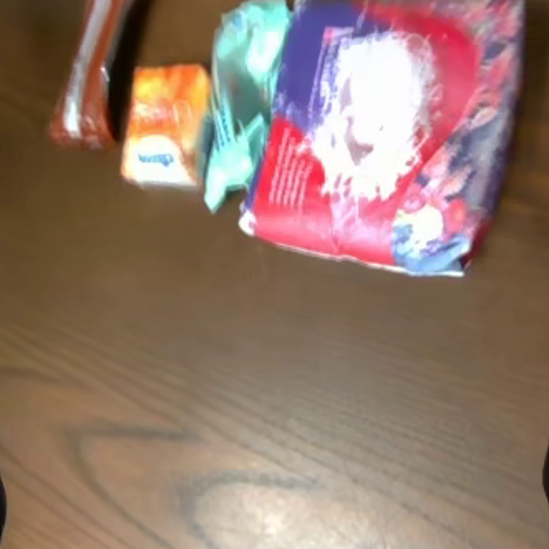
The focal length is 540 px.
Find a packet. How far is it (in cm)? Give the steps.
Location: (168, 131)
Edges: (162, 185), (173, 67)
Span in pixels = √((173 − 162)² + (185 − 67)²) = 119 px
Real span ≈ 7.3 cm
Depth = focal length × real span / span in pixels = 540 × 7.3 / 119 = 33.1 cm
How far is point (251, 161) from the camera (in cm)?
29.3
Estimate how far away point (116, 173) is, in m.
0.377
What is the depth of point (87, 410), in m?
0.371
